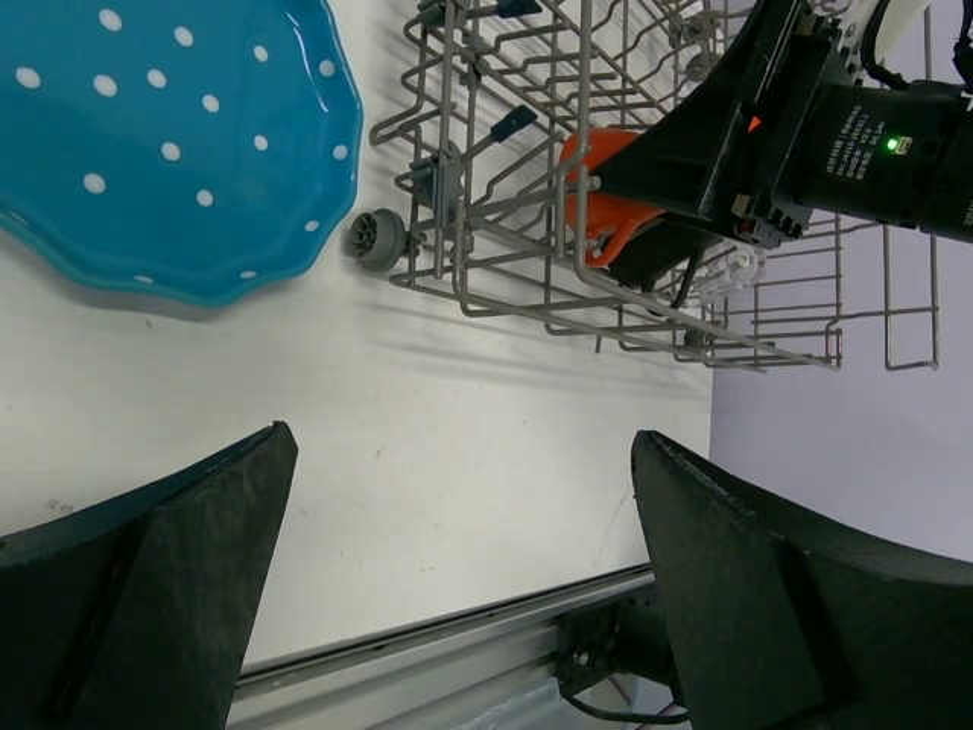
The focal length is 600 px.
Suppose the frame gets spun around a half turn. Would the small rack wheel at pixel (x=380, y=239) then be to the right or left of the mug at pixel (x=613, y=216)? Right
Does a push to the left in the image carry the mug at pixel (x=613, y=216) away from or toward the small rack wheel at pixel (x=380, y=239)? Toward
